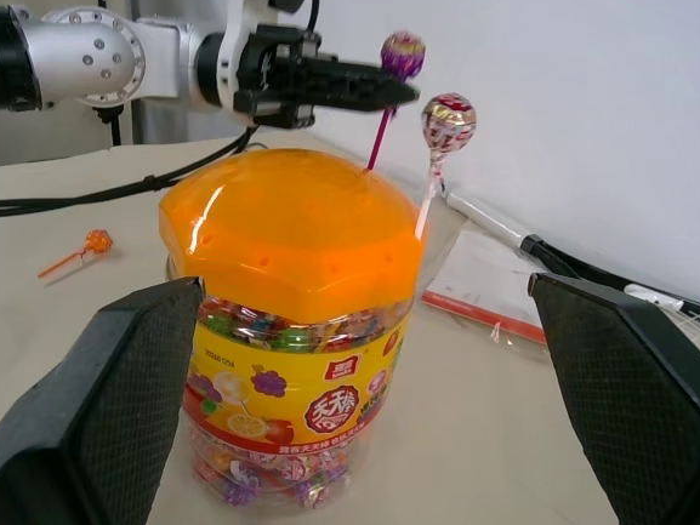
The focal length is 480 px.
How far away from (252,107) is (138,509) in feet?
0.789

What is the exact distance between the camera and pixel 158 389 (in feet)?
0.253

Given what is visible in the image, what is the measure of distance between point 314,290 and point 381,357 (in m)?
0.069

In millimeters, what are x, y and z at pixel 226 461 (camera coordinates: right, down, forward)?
(-76, 121, 292)

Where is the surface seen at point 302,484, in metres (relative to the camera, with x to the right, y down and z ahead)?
(-0.030, 0.138, 0.299)

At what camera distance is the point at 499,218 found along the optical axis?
695 mm

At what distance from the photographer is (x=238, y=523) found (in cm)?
30.5

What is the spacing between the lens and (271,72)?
28.8 cm

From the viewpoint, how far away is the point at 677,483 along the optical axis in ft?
0.200

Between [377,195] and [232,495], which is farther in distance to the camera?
[232,495]

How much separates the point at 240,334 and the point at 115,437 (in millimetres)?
164

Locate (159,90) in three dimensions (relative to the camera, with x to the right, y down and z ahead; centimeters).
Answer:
(-12.8, -11.6, 31.8)

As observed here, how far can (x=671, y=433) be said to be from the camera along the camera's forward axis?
62 mm

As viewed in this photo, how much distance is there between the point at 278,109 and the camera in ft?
0.952

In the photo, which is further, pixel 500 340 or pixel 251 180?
pixel 500 340

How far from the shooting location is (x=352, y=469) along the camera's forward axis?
33.2cm

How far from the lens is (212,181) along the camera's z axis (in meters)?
0.242

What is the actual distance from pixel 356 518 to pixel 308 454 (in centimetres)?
8.1

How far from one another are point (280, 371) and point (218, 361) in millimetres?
32

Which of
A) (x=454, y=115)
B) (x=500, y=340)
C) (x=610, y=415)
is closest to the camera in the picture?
(x=610, y=415)

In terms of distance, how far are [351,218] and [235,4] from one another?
160 mm

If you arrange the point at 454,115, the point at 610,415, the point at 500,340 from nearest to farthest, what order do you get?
the point at 610,415 < the point at 454,115 < the point at 500,340
